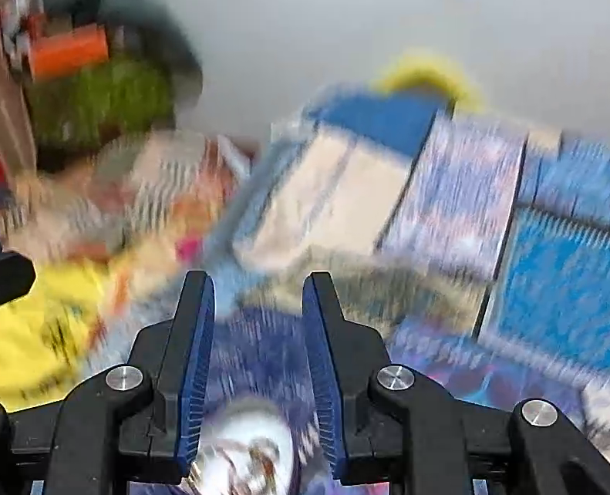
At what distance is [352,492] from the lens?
31.9 centimetres

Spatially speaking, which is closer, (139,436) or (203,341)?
(139,436)

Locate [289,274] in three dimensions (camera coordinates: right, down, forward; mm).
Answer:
(-18, 33, 576)

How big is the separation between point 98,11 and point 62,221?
905mm

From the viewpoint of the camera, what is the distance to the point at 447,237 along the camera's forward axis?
0.649 metres

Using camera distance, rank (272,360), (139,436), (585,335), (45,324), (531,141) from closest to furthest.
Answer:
(139,436)
(272,360)
(585,335)
(45,324)
(531,141)

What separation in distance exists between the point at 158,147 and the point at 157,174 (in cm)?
11.0

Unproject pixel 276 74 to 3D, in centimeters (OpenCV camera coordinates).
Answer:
(-9.6, -61.5, 162.0)

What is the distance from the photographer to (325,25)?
1.439 meters

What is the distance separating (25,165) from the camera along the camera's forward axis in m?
1.686

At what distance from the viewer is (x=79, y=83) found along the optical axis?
1412 millimetres

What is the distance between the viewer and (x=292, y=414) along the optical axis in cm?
37.3

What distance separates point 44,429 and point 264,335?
35.8 cm

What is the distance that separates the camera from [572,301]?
0.541m

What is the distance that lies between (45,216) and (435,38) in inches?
47.04

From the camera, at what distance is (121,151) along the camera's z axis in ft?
3.969

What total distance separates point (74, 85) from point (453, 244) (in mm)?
1376

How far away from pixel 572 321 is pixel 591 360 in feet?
0.231

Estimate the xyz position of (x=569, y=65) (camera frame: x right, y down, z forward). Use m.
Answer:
(0.803, -0.498, 1.182)

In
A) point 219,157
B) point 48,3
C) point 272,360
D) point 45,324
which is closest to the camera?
point 272,360

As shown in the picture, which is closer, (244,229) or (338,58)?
(244,229)

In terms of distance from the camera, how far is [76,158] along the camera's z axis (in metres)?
1.655

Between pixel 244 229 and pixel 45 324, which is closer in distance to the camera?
pixel 45 324
